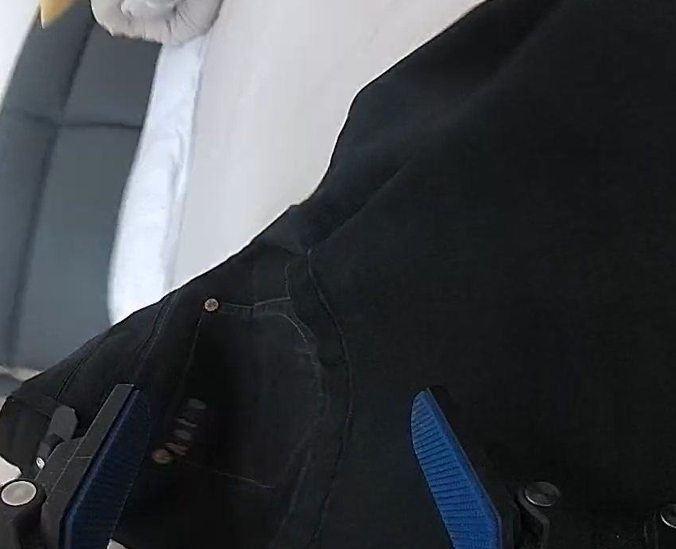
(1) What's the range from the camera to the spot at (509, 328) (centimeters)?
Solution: About 12.8 centimeters from the camera.
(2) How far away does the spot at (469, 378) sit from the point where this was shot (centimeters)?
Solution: Roughly 13.4 centimeters.
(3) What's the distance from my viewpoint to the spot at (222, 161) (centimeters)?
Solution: I'd estimate 66.1 centimeters.
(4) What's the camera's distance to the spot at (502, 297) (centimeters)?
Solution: Looks like 13.1 centimeters.
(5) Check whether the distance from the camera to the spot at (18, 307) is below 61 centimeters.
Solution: No.
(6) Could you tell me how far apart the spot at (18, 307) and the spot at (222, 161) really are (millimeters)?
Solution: ~1003 millimeters
